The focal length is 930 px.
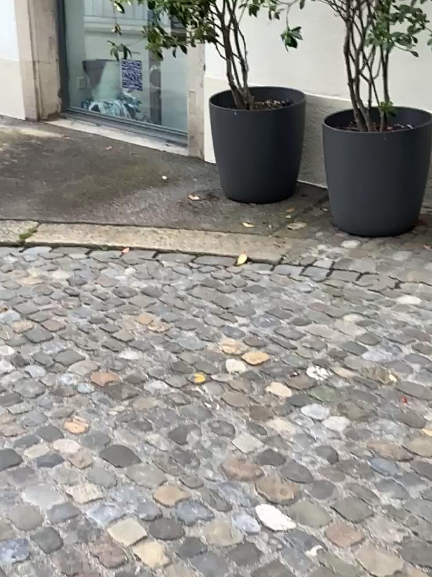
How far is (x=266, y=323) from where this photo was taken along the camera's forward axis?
368 cm

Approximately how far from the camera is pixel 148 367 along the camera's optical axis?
3374 mm

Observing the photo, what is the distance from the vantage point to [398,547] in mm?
2351

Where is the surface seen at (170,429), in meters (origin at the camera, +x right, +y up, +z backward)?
(-0.15, -0.45, -2.96)

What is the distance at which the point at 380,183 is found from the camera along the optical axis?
444 cm

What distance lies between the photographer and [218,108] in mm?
4955

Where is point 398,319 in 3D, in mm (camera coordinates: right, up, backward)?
(724, -123, -3701)

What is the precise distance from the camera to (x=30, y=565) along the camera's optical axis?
235 cm

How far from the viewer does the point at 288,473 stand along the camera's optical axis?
2.70 meters

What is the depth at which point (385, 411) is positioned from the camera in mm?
3017

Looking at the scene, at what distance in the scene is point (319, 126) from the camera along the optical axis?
5.01 m
